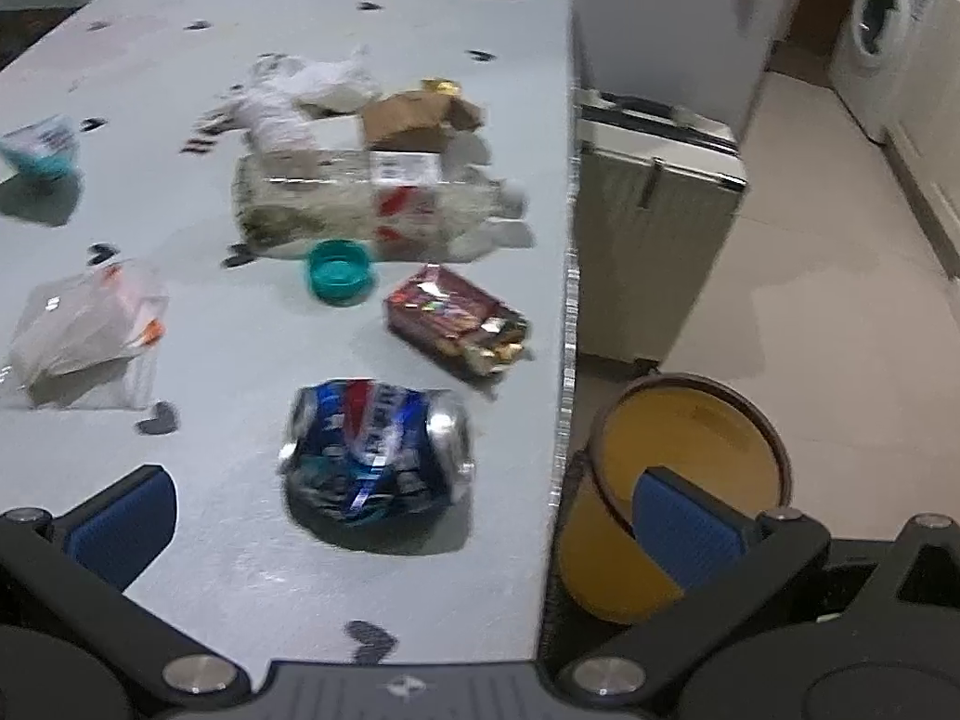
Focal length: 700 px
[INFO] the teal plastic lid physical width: 1.9 inches
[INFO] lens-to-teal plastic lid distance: 20.1 inches
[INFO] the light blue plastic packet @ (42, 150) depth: 20.7 inches
